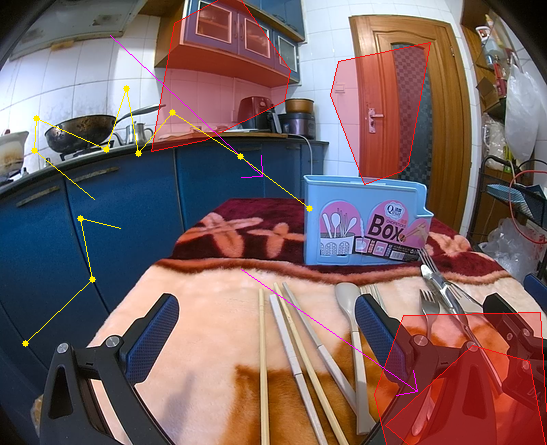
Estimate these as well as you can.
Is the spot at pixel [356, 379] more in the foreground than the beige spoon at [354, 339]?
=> yep
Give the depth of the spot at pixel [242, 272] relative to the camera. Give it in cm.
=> approx. 24.6 cm
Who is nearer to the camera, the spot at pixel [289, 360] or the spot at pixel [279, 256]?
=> the spot at pixel [289, 360]
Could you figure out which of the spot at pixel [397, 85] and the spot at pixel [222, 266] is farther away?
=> the spot at pixel [397, 85]
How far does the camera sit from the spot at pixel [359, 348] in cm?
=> approx. 13.5 cm
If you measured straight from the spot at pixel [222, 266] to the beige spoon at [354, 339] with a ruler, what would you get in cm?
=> approx. 17.6 cm
